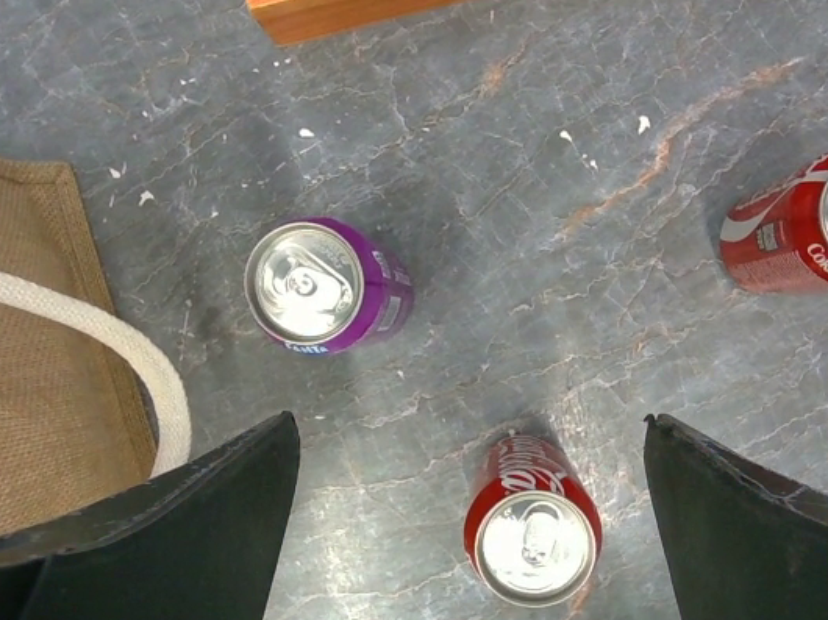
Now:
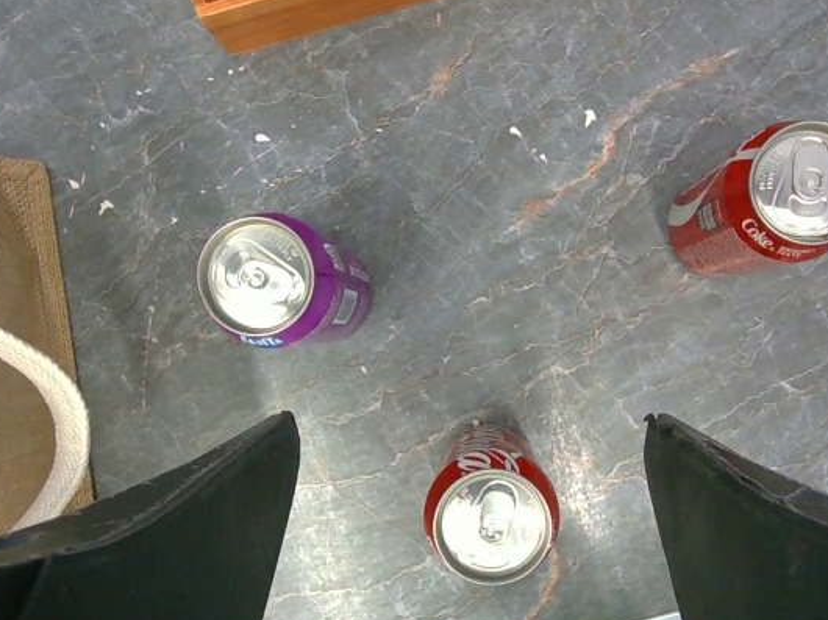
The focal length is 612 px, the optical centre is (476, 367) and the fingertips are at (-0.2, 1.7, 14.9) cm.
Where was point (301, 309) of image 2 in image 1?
[349, 319]
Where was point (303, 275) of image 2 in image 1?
[352, 284]
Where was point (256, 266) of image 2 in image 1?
[305, 273]
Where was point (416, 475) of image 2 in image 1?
[449, 482]
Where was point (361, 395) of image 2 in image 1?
[397, 400]
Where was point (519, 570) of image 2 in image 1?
[561, 593]
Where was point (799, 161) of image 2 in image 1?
out of view
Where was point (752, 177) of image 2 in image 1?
[822, 201]
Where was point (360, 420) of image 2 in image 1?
[394, 425]
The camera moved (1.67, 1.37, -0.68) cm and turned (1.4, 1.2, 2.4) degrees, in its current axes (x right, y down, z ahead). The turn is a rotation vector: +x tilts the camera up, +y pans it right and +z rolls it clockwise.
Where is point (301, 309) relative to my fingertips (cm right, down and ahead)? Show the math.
Same point in image 1: (349, 319)
Lens distortion: small
Without the rotation = (349, 319) rotated by (-1.4, -1.2, -2.4) degrees = (334, 339)
Shift in x = 334 − 301 = 33 px
Pixels from centre = 334 − 476 = -142 px
Depth = (focal length × move right − pixels from centre × move ahead) / shift = (612 × 1.67 − (-142) × (-0.68)) / 33 = (1022.04 − 96.56) / 33 = 925.48 / 33 = 28.0 cm
Right of the camera = (x − centre x) × depth / focal length = (301 − 476) × 28.0 / 612 = -8.0 cm
Down from the camera = (y − centre y) × depth / focal length = (309 − 367) × 28.0 / 612 = -2.7 cm
Offset = (right, down, depth) − fingertips = (-8.0, -2.7, 28.0) − (-0.2, 1.7, 14.9) = (-7.8, -4.4, 13.1) cm
Between the fingers? no
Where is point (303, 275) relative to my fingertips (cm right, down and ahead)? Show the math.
Same point in image 1: (352, 284)
Lens distortion: small
Without the rotation = (352, 284) rotated by (-1.4, -1.2, -2.4) degrees = (336, 304)
Shift in x = 336 − 303 = 33 px
Pixels from centre = 336 − 476 = -140 px
Depth = (focal length × move right − pixels from centre × move ahead) / shift = (612 × 1.67 − (-140) × (-0.68)) / 33 = (1022.04 − 95.2) / 33 = 926.84 / 33 = 28.1 cm
Right of the camera = (x − centre x) × depth / focal length = (303 − 476) × 28.1 / 612 = -7.9 cm
Down from the camera = (y − centre y) × depth / focal length = (275 − 367) × 28.1 / 612 = -4.2 cm
Offset = (right, down, depth) − fingertips = (-7.9, -4.2, 28.1) − (-0.2, 1.7, 14.9) = (-7.7, -5.9, 13.2) cm
Between the fingers? no
